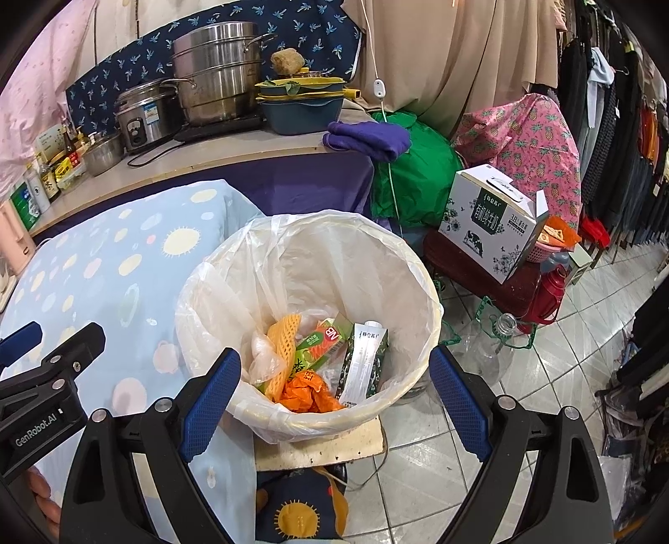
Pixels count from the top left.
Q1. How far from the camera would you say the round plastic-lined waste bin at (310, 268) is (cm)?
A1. ~36.0 cm

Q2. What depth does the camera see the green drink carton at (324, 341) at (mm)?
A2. ~346 mm

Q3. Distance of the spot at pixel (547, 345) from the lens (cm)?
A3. ~98.4 cm

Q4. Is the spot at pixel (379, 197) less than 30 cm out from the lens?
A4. nope

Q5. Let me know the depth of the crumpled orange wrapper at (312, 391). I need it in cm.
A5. ~29.0 cm

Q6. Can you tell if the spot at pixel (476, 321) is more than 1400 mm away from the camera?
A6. nope

